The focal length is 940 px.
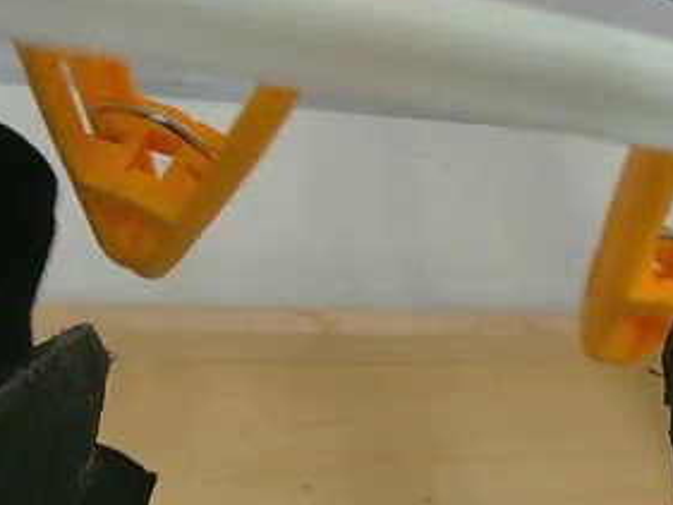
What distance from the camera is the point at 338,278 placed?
2.049 ft

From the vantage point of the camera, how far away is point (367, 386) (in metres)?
0.587

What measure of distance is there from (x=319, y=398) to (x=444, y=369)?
86 millimetres

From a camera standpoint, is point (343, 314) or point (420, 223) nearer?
point (343, 314)

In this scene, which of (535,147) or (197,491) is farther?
(535,147)

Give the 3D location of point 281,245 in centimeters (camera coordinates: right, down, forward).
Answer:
(-3.6, -0.5, 62.5)

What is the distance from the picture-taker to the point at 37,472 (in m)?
0.125

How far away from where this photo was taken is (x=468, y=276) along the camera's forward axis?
652 millimetres

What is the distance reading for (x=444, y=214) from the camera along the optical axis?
0.671 m

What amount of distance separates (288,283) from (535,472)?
0.648ft

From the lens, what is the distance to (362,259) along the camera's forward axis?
2.089ft

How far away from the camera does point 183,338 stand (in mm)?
531

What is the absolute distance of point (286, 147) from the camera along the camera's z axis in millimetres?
662

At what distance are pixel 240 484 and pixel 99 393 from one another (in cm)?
40.1

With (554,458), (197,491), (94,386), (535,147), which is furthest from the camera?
(535,147)

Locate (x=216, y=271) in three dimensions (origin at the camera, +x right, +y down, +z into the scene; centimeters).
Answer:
(-7.5, 1.2, 60.3)

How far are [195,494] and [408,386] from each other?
148 millimetres
